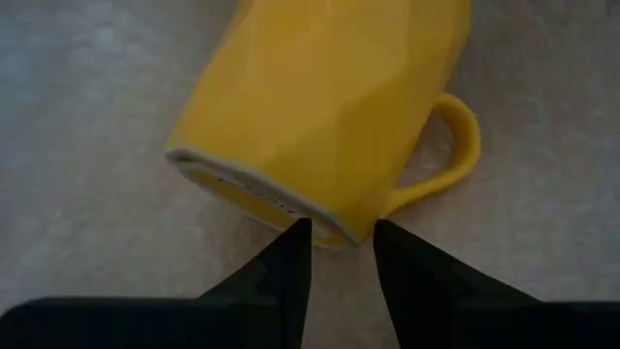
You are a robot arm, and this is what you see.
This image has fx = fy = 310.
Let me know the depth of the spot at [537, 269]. Looks like 13.5cm.
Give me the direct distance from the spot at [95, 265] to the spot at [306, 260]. About 12.7cm, straight-line.
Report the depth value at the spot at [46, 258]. Approximately 15.6cm.
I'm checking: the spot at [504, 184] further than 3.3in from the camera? Yes
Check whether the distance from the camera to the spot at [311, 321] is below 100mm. No
